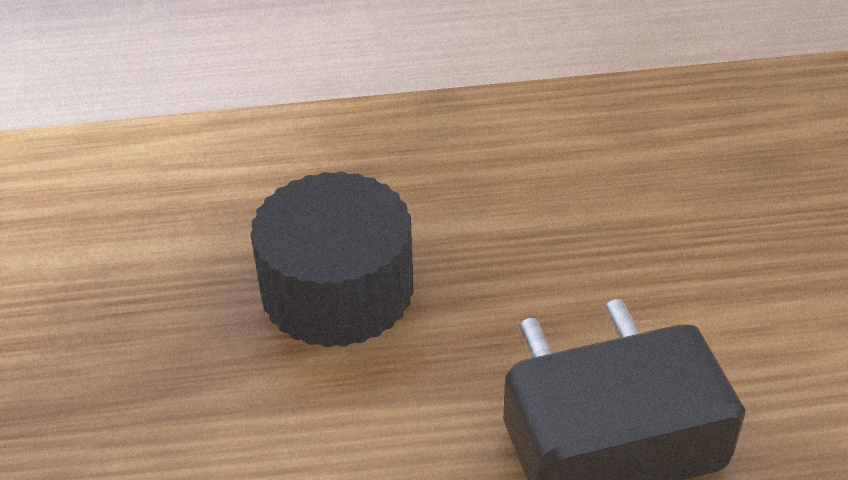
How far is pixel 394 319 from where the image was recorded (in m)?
0.261

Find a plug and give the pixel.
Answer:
(621, 405)

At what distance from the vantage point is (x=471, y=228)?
0.925 feet

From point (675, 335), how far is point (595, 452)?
0.031m

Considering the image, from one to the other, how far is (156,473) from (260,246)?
5.1cm

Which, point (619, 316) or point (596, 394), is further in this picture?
point (619, 316)

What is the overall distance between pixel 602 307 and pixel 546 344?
2.8 cm

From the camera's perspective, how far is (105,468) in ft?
0.773

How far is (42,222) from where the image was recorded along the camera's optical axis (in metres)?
0.286

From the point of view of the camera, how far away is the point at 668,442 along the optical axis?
0.715 ft

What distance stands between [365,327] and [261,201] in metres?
0.053

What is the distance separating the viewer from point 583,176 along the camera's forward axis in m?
0.294

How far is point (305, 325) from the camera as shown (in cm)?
25.3

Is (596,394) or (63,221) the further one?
(63,221)

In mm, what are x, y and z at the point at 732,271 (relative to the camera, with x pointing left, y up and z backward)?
(-70, -7, -270)

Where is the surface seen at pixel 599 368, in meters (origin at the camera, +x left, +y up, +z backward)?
(-0.033, -0.024, -0.224)

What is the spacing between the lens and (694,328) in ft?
0.761

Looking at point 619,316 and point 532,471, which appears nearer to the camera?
point 532,471
